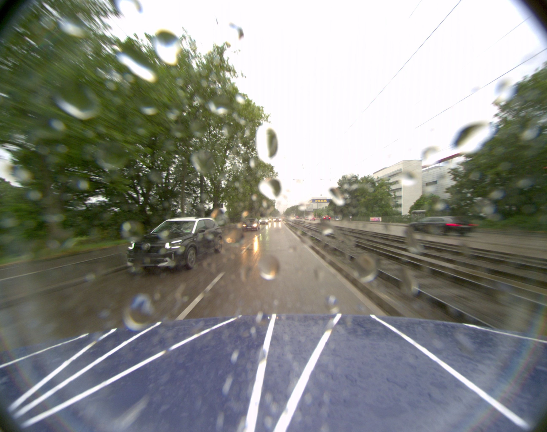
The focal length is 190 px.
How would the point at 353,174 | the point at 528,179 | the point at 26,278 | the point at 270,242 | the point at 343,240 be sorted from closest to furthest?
the point at 26,278
the point at 270,242
the point at 343,240
the point at 528,179
the point at 353,174

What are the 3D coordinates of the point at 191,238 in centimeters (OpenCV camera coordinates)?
(-274, 66, 634)

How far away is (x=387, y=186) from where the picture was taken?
5493 cm

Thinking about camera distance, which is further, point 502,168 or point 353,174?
point 353,174

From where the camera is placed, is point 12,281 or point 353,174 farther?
point 353,174

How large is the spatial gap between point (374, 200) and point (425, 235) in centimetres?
4117

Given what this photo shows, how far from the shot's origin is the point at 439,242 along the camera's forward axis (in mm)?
11593

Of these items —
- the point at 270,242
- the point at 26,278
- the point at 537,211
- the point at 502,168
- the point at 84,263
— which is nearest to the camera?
the point at 26,278

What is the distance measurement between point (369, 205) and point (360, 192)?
4.66m

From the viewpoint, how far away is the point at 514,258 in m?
7.38

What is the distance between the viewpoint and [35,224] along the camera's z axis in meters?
14.1

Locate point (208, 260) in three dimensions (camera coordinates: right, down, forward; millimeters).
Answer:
(-2609, 1669, 7552)

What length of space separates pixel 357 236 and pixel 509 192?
16348 mm

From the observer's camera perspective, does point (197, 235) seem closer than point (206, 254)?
Yes

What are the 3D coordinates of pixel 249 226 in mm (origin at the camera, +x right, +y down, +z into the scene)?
(-2704, 933, 20856)

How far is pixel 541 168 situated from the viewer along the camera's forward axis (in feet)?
58.2

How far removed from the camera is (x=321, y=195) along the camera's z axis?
5935 cm

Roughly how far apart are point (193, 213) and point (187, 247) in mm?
24128

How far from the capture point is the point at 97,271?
5930 mm

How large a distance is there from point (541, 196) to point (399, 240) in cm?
1763

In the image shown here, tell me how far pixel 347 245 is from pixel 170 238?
917 centimetres

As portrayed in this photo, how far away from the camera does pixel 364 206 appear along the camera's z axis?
56865mm

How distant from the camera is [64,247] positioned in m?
7.68
